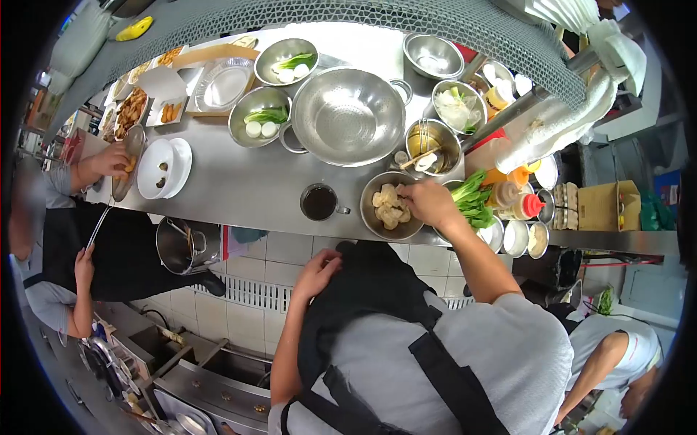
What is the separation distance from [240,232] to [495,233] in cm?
117.5

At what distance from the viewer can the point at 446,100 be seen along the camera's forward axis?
0.479 meters

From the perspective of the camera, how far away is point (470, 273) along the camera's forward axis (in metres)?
0.357

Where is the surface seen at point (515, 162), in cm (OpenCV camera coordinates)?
(36.1, -11.7, 39.2)

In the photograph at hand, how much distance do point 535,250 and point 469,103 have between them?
57.1cm

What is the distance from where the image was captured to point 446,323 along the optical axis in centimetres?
19.5

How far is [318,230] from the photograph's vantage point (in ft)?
1.841

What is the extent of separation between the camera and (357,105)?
50.6cm

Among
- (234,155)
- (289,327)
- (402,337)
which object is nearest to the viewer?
(402,337)

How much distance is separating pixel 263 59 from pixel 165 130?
449mm

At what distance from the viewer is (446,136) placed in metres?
0.503

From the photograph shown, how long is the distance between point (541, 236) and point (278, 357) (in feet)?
2.928

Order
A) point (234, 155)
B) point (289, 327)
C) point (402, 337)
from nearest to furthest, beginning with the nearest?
point (402, 337) → point (289, 327) → point (234, 155)

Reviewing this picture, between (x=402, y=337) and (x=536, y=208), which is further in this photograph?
(x=536, y=208)

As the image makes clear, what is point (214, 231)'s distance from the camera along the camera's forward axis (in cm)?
99.0

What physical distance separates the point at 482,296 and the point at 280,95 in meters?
0.636

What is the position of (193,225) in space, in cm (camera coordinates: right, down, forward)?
(-81.7, 5.6, 93.8)

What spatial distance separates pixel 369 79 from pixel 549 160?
69.3 centimetres

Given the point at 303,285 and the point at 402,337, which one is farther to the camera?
the point at 303,285

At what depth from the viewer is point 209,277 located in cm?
133.8

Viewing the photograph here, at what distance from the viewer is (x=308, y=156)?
0.562 metres

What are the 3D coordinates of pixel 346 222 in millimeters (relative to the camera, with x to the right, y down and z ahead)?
(-16, 19, 552)
